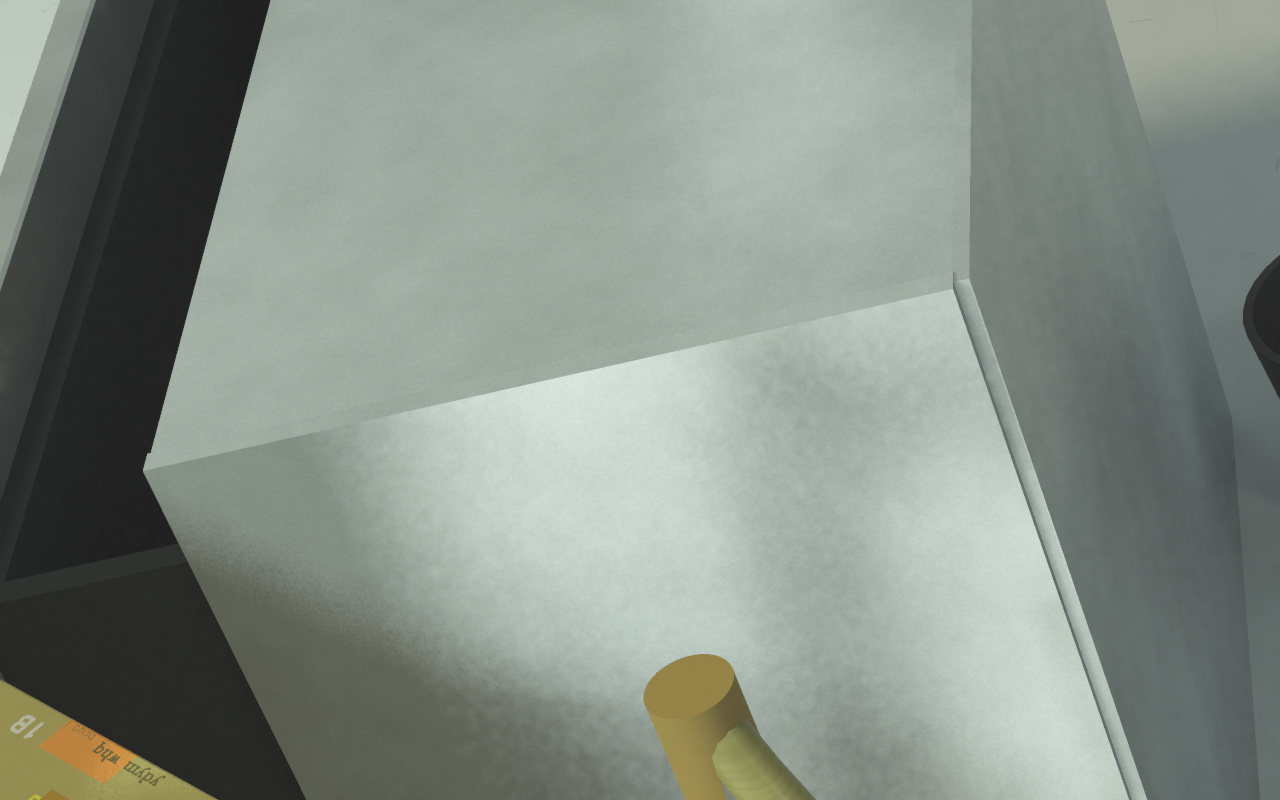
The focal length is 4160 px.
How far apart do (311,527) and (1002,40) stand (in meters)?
0.215

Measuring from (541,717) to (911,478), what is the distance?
0.113m

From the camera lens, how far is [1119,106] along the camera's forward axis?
4.028 ft

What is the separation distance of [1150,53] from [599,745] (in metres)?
0.616

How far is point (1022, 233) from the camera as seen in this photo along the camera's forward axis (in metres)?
0.987

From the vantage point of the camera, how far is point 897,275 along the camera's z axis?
90.7cm

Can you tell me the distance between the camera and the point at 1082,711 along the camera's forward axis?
0.965 metres

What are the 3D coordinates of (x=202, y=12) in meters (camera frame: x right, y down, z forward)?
(-0.128, -0.113, 1.218)

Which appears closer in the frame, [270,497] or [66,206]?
[270,497]

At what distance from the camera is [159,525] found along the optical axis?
109.6 cm

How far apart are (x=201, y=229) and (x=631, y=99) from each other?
0.702ft

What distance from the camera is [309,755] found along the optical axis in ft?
3.250

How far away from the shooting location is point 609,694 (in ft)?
3.190

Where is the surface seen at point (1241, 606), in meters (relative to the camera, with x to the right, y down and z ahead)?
(0.181, 0.062, 1.254)

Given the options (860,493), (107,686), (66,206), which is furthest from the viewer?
(66,206)

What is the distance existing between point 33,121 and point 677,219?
0.234 metres

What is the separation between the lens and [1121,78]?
4.094 ft

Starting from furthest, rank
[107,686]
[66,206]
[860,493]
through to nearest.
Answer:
[66,206], [107,686], [860,493]

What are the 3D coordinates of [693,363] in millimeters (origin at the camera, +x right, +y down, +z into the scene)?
(12, -8, 913)

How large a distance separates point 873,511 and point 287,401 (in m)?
0.135

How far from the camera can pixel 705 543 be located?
0.943m

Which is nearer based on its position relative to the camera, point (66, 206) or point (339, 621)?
point (339, 621)
